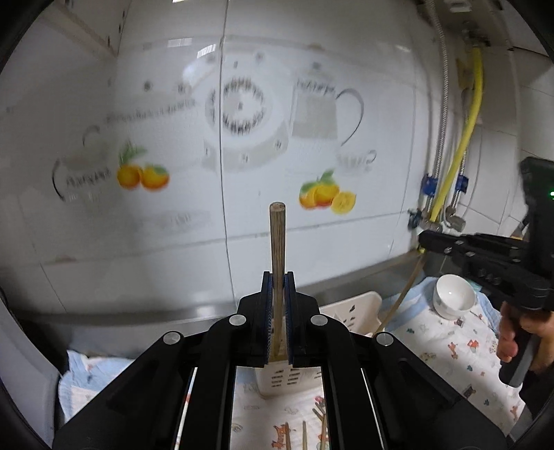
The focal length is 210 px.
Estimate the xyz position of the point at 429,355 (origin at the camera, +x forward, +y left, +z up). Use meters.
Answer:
(0.285, -0.302, -0.264)

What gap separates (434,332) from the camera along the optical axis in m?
0.335

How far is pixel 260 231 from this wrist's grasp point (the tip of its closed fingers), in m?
0.155

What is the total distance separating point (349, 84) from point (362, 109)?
4.2cm

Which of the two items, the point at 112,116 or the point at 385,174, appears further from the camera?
the point at 385,174

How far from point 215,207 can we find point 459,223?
52.5 centimetres

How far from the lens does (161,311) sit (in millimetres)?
274

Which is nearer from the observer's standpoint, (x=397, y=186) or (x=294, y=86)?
(x=294, y=86)

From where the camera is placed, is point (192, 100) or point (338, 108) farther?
point (338, 108)

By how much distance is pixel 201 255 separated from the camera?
0.869ft

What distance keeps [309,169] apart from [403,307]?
403mm

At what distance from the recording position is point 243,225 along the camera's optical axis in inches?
10.58

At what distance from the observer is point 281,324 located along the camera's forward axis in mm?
141

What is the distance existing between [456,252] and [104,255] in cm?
39.2

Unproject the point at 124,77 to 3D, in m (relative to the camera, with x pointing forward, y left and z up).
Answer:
(0.142, 0.166, 0.158)

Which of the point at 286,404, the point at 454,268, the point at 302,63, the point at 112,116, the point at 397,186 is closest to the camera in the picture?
the point at 112,116

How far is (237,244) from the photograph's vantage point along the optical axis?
27.7 cm

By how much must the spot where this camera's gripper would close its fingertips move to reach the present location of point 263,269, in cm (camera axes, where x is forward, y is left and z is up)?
(17.9, 2.2, -3.3)

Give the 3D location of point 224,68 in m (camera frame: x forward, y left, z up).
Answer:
(0.181, 0.059, 0.169)

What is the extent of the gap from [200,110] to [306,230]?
213 millimetres

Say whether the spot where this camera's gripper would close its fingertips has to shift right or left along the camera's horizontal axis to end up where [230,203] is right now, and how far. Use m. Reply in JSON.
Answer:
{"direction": "left", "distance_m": 0.058}

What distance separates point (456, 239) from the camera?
5.61 inches

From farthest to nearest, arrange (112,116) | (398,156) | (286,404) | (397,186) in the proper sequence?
(397,186), (398,156), (286,404), (112,116)

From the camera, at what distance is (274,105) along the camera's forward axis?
0.218m

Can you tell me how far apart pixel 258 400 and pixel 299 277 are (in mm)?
220

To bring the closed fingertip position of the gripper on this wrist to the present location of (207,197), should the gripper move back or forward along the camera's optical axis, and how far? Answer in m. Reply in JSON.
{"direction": "forward", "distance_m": 0.107}
